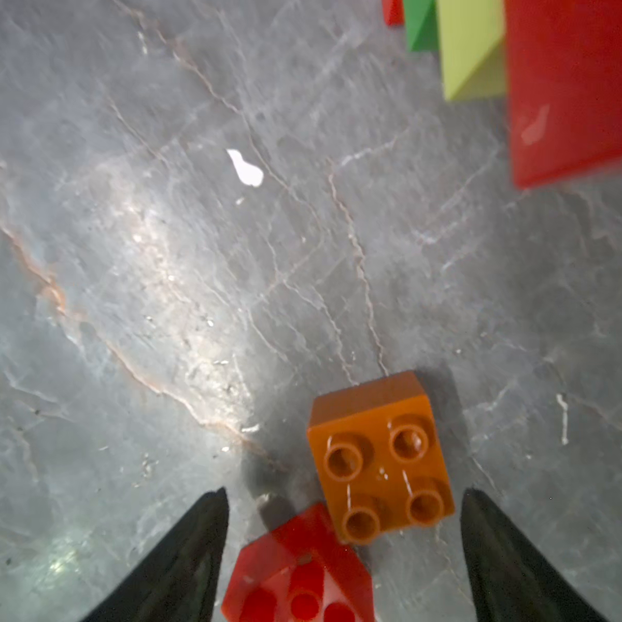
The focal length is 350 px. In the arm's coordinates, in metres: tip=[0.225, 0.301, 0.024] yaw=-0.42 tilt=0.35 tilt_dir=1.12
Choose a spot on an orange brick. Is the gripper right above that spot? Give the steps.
Orange brick: pixel (370, 430)
Going straight down, the gripper lands at: (348, 509)
Gap right in the image ≈ 0.006 m
Gap up in the image ≈ 0.023 m
Image right, in the arm's axes = (cos(yaw), sin(yaw)) = (cos(-0.42), sin(-0.42)) = (0.913, -0.408)
Image up, in the arm's axes = (-sin(yaw), cos(yaw)) = (0.408, 0.913)
Move = gap right · image right + gap up · image up = 0.006 · (0.913, -0.408) + 0.023 · (0.408, 0.913) = (0.015, 0.019) m
Target = tip + move = (0.225, 0.301) + (0.015, 0.019) = (0.240, 0.320) m
Length of the move = √(0.015² + 0.019²) = 0.024 m
Lined up (within 0.02 m)? 0.024 ≥ 0.02, so no
